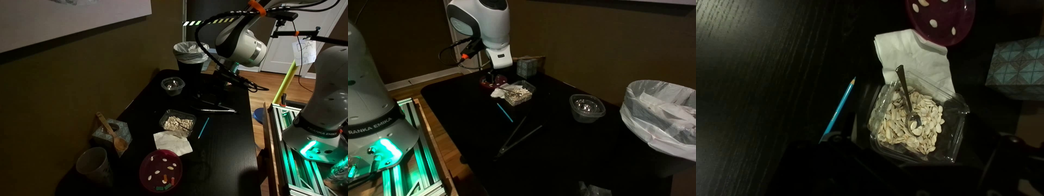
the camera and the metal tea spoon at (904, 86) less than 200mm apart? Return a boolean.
false
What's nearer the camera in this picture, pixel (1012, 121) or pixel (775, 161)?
It looks like pixel (775, 161) is nearer.
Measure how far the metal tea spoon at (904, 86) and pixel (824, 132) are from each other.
Straight line: 150mm.
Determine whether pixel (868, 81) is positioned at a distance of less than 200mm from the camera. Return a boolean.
false
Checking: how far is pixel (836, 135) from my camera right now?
That's 118mm.
